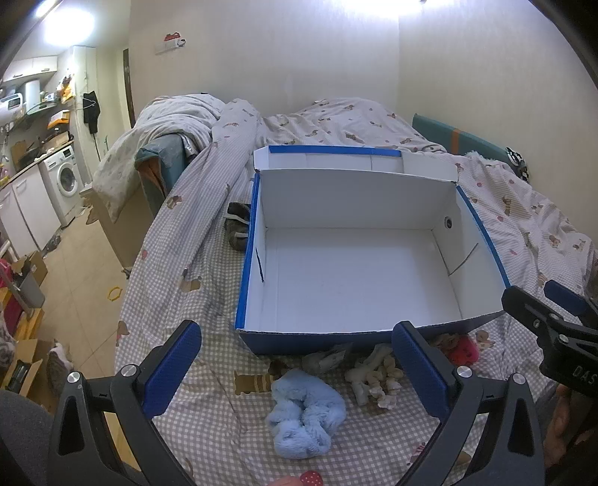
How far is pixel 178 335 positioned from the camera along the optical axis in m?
0.087

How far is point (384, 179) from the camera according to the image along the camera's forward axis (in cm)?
32.0

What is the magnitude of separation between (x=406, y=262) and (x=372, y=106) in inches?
50.66

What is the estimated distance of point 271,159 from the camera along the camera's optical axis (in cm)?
51.5

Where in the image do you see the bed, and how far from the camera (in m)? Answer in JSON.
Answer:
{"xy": [209, 423], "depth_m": 0.189}

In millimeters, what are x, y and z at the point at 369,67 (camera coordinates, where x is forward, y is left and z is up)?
(1291, -573, 1464)

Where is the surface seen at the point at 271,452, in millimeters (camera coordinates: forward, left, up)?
(161, 24, -192)

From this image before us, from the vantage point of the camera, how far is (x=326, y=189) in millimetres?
337

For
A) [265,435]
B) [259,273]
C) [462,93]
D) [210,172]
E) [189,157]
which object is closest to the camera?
[265,435]

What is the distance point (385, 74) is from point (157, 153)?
6.054ft

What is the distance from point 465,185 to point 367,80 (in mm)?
1303

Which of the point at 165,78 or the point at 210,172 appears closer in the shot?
the point at 210,172

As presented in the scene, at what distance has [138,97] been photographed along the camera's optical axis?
109.9cm

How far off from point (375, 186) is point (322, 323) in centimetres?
21.8

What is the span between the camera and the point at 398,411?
7.83 inches

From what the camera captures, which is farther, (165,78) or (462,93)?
(165,78)

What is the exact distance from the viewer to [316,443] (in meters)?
0.151

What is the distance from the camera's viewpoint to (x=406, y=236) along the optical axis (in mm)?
397
